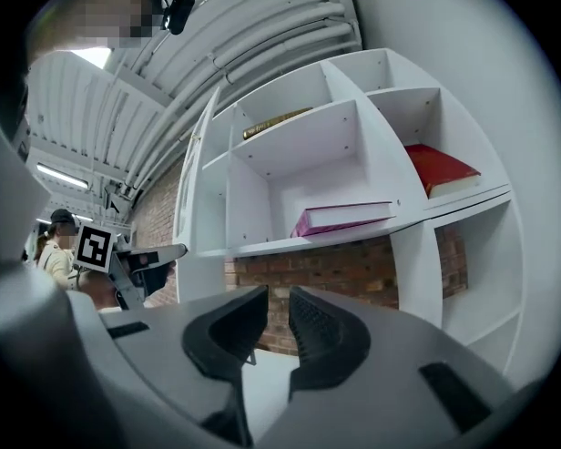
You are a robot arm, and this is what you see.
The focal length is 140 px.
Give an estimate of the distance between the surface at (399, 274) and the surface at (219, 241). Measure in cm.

71.1 cm

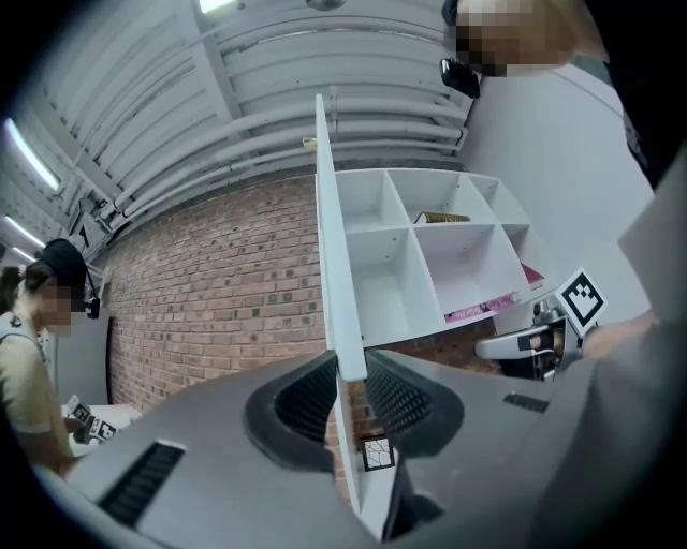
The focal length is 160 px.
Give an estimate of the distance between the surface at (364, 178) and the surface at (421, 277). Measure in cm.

47.4 cm

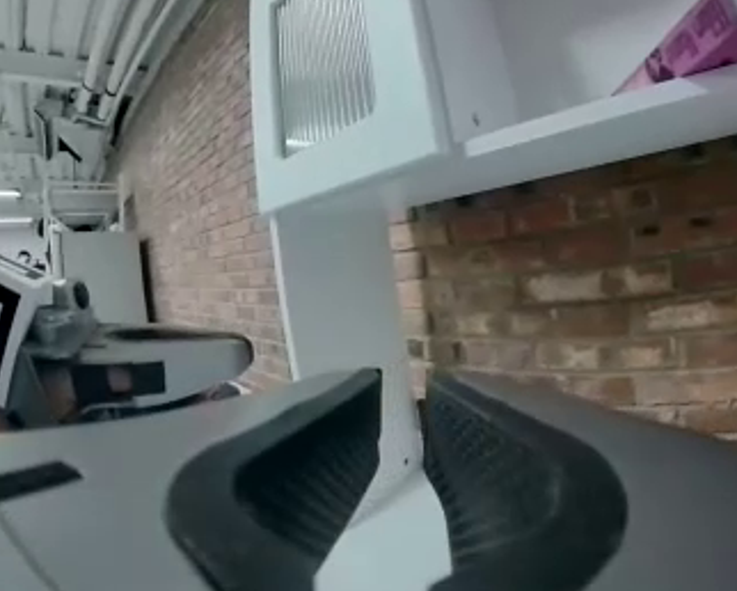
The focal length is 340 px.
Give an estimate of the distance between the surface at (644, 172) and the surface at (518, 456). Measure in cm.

50.3 cm

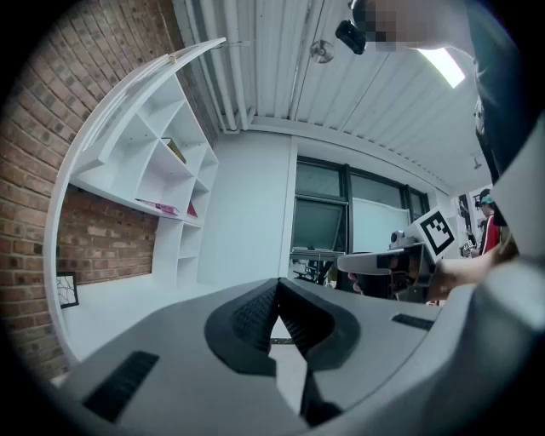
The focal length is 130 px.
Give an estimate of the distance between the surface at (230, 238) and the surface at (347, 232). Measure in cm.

156.0 cm

